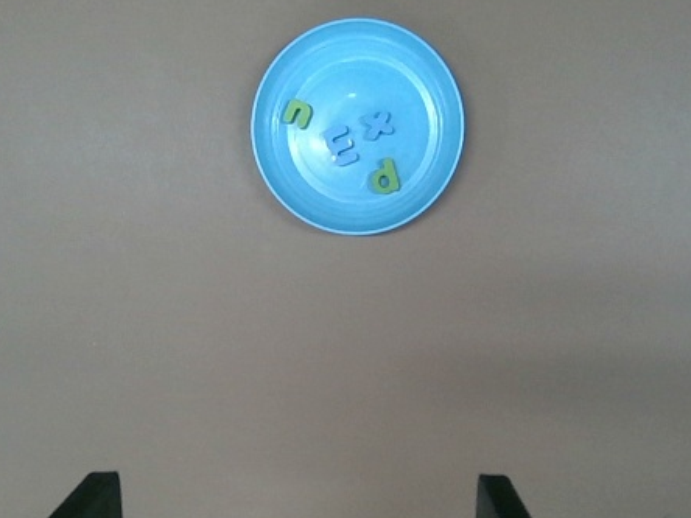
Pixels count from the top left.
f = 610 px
The distance between the camera and the point at 227,151 comes out to 600 millimetres.
The distance separating the point at 227,151 and the point at 25,507 is roughly 449 millimetres.
The point at 375,263 lies at a distance from the point at 388,109 of about 150 millimetres.
The point at 620,260 has a depth from the camera of 596 millimetres.
As far as I can tell, the point at 607,148 is 587 millimetres from the camera.
